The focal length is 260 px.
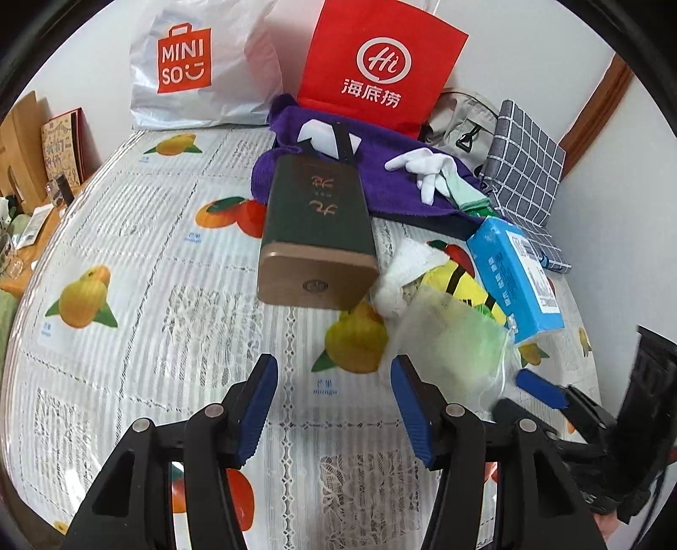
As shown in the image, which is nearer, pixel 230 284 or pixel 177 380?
pixel 177 380

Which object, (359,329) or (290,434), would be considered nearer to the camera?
(290,434)

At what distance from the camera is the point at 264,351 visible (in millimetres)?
179

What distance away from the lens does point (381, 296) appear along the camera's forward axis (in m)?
0.214

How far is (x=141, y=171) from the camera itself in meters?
0.228

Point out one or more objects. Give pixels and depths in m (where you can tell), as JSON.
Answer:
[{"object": "white Miniso bag", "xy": [198, 68]}, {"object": "beige backpack", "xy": [460, 123], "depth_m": 0.373}, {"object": "grey checked cushion", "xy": [525, 165], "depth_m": 0.359}, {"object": "fruit-print cloth", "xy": [140, 270], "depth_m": 0.177}, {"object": "blue tissue pack", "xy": [513, 275], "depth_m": 0.242}, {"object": "purple towel", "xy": [381, 169], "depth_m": 0.350}]

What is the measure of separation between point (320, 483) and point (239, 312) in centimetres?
13.8

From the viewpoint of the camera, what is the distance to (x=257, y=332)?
18.5 centimetres

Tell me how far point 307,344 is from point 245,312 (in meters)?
0.053

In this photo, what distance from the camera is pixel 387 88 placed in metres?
0.315

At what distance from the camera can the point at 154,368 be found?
0.146m

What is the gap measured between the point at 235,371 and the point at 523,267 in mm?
310

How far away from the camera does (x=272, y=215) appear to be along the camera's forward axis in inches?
6.55

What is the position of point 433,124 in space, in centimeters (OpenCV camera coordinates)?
(18.6, -31.9, 38.7)

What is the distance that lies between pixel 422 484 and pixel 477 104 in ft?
1.845

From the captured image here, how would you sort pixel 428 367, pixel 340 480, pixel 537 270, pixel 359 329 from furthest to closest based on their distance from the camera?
pixel 537 270
pixel 359 329
pixel 428 367
pixel 340 480

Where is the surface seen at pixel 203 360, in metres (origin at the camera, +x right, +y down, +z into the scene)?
(-0.092, 0.046, 0.162)

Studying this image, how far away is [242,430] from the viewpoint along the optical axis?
7.0 cm
